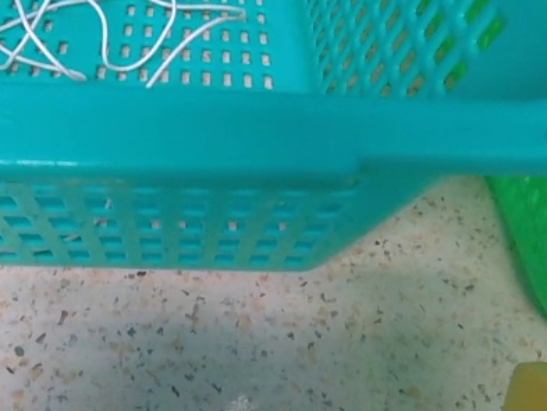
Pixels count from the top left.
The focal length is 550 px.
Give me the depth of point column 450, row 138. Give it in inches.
3.3 inches
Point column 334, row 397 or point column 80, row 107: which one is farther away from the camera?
Point column 334, row 397
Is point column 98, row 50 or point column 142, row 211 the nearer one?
Point column 142, row 211
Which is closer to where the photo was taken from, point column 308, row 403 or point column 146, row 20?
Point column 308, row 403
